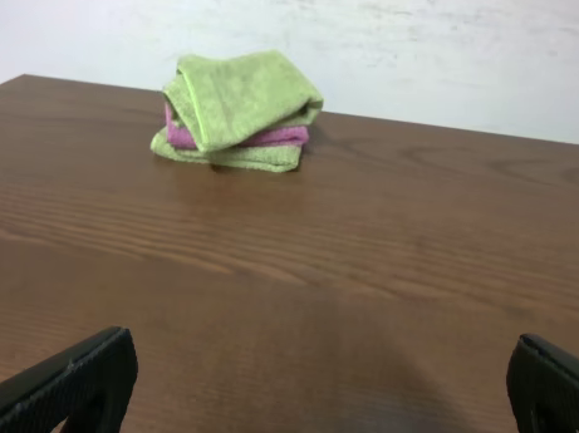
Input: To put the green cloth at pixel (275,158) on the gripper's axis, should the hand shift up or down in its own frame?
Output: Shift down.
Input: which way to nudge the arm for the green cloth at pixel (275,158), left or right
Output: Left for the green cloth at pixel (275,158).
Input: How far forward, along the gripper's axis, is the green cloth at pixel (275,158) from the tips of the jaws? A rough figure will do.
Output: Roughly 37 cm ahead of the tips.
